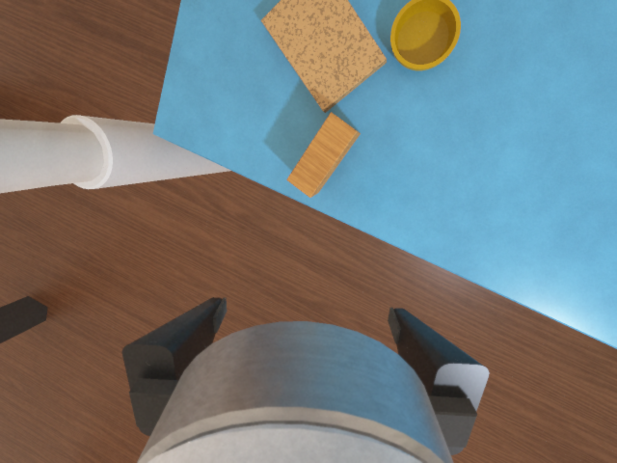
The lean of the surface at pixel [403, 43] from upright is 88°.
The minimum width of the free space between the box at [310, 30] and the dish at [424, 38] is 0.3 inches.
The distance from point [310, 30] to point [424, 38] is 4.1 inches.
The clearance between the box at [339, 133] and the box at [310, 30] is 0.4 inches.
